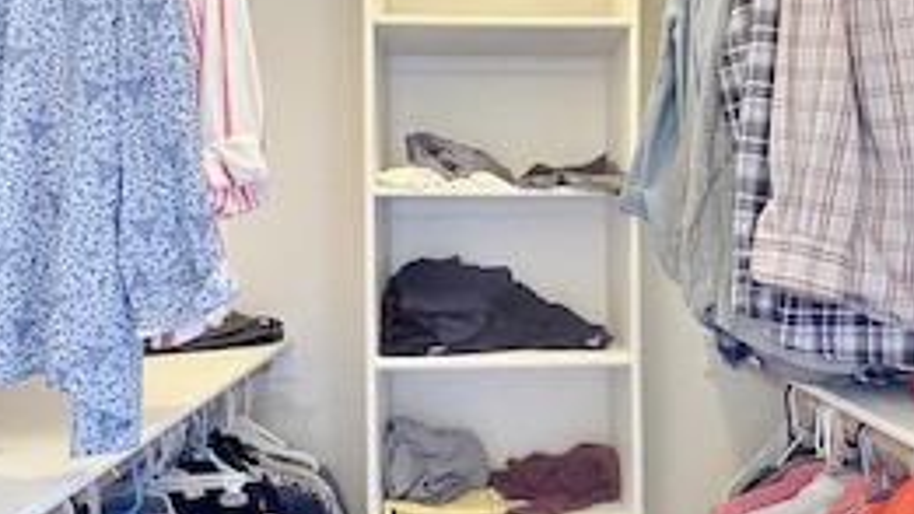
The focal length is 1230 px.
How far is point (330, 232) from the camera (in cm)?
237.9
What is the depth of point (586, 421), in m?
2.410
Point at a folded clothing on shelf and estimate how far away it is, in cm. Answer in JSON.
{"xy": [474, 312], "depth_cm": 216.6}
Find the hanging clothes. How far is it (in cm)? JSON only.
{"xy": [22, 85], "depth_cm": 118.9}
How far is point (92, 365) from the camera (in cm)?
113.5
